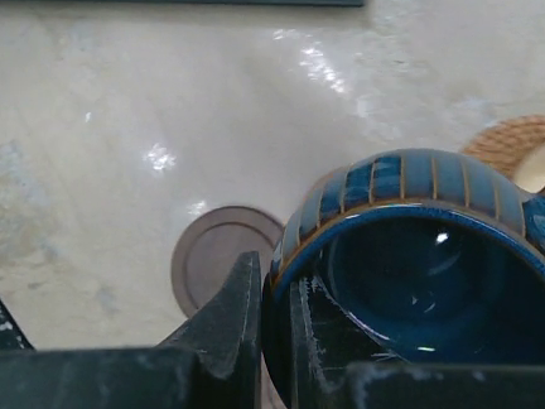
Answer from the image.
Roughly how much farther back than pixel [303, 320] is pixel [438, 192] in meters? 0.022 m.
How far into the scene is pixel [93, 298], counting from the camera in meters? 0.360 m.
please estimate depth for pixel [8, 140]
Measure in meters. 0.381 m.
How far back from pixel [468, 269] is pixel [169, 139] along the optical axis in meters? 0.197 m.
